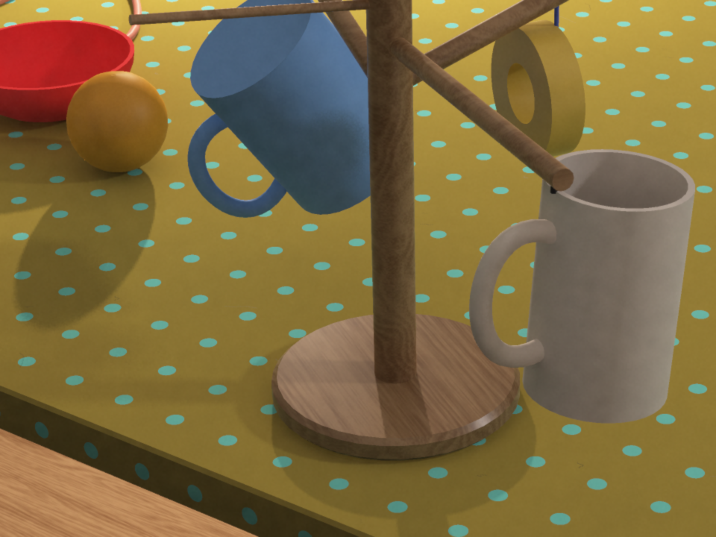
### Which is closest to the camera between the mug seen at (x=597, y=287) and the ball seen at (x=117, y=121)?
the mug

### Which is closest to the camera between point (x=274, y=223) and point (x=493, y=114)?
point (x=493, y=114)

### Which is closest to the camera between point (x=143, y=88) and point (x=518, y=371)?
point (x=518, y=371)

